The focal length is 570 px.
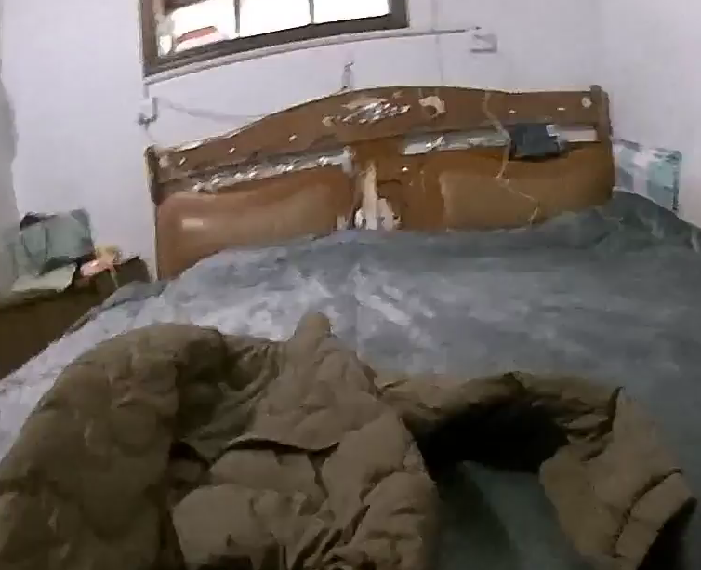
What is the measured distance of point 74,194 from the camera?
2.34 m

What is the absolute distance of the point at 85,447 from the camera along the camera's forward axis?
40.9cm

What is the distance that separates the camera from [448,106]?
2.10m

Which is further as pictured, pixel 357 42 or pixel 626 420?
pixel 357 42

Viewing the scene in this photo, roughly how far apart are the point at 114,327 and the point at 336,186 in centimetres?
98.0

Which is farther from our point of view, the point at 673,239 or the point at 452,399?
the point at 673,239

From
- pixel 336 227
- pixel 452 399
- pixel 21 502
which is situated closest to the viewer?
pixel 21 502

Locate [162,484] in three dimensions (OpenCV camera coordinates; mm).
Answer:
(-168, 164, 461)

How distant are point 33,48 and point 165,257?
1.30 meters

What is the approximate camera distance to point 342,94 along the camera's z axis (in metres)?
2.14

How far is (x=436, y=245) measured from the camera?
169.0 centimetres

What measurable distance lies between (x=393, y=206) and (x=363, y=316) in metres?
0.98

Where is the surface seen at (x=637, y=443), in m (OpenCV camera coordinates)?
(0.184, 0.096, 0.327)

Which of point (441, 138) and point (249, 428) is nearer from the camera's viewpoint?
point (249, 428)

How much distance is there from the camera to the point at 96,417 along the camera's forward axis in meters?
0.45

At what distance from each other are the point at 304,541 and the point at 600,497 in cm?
20.0

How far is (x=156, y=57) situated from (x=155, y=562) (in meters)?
2.29

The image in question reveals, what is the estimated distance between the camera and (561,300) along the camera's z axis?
1065 mm

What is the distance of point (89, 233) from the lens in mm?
2352

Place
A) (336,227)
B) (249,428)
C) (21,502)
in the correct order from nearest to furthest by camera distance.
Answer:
(21,502) → (249,428) → (336,227)

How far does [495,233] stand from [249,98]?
3.763 ft

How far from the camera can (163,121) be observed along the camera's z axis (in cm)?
225.6

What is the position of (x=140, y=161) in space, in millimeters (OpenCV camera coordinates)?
(-879, -553, 2291)
